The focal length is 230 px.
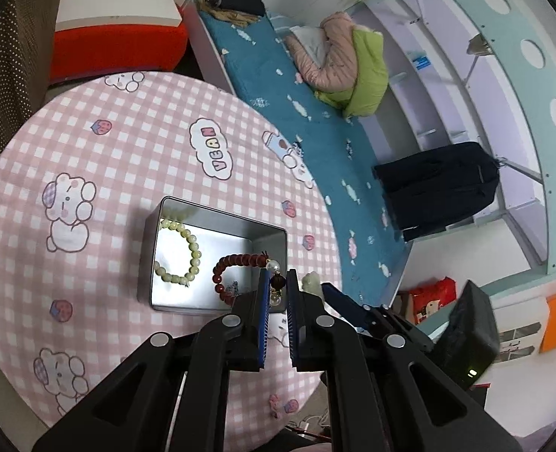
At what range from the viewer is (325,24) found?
0.985m

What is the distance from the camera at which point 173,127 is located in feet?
0.847

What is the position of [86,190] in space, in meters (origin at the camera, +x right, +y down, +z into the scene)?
(-0.195, -0.034, 0.173)

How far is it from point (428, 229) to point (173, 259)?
1.523 meters

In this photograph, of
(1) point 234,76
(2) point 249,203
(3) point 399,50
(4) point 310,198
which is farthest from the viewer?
(3) point 399,50

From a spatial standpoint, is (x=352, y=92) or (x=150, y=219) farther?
(x=352, y=92)

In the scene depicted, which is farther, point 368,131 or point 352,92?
point 368,131

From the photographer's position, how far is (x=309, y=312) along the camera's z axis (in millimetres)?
89

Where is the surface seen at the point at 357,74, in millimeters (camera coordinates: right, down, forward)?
(450, -854, 1043)

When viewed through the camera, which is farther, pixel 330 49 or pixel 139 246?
pixel 330 49

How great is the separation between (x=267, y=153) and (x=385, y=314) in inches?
11.63

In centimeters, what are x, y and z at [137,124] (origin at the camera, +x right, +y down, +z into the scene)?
(-17.1, -12.1, 22.2)

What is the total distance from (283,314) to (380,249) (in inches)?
43.52

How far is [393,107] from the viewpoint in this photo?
140.7cm

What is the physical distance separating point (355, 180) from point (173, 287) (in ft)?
3.943

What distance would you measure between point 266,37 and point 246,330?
145.8 cm

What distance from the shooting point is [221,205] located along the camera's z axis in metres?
0.289

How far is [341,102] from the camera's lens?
1.241 metres

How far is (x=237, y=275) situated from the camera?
0.281 meters

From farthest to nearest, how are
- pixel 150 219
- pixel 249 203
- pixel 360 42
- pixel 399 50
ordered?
pixel 399 50
pixel 360 42
pixel 249 203
pixel 150 219

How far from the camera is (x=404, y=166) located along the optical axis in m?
1.312

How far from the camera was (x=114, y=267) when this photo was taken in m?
0.183

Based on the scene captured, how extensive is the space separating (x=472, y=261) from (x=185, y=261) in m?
2.017
